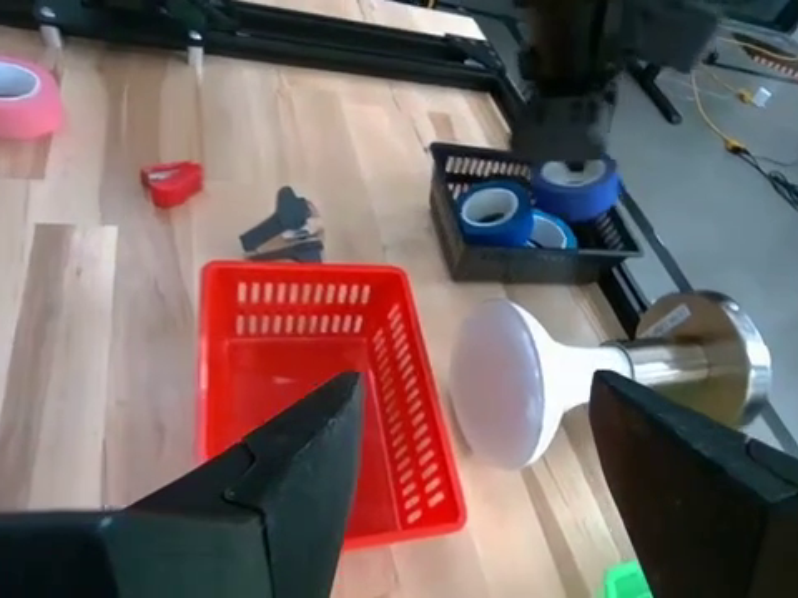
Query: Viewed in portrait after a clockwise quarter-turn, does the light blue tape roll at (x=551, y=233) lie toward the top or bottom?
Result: bottom
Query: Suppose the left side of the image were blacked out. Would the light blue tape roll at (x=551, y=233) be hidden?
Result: no
